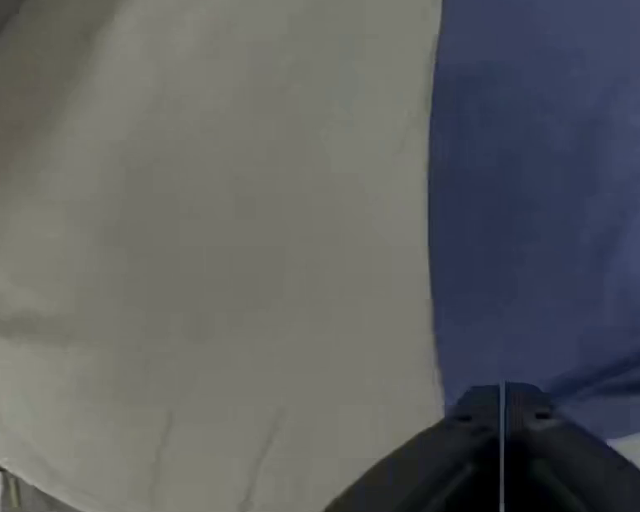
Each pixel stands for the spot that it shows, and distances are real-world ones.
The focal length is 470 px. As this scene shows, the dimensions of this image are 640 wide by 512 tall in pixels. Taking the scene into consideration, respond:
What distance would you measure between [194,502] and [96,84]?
0.318 metres

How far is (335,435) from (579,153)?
20.8 cm

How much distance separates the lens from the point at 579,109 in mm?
250

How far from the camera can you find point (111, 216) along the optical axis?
31.2 centimetres

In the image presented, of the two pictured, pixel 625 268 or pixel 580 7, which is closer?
pixel 625 268

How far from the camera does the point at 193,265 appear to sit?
28.2cm

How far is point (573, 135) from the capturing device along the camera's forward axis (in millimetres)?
245

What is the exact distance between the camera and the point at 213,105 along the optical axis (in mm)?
322

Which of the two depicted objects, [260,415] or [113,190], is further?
[113,190]

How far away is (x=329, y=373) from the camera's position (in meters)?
0.240

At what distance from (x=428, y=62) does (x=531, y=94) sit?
0.241 ft

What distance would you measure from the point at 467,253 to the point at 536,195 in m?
0.052

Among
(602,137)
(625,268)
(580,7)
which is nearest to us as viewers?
(625,268)

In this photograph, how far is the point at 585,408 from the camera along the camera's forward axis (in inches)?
7.71

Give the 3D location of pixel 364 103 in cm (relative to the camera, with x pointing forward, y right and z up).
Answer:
(29.0, 2.5, 9.6)

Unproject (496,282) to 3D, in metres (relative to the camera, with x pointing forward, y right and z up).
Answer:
(0.229, 0.089, -0.015)

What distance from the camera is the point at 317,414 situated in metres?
0.234

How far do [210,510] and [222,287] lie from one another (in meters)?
0.121

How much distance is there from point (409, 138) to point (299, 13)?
152mm

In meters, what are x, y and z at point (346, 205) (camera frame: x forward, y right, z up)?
(0.269, 0.015, 0.029)

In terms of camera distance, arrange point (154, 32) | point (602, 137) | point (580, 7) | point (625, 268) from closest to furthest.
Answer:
point (625, 268)
point (602, 137)
point (580, 7)
point (154, 32)

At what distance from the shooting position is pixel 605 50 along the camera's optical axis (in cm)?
26.2

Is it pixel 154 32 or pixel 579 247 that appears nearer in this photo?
pixel 579 247
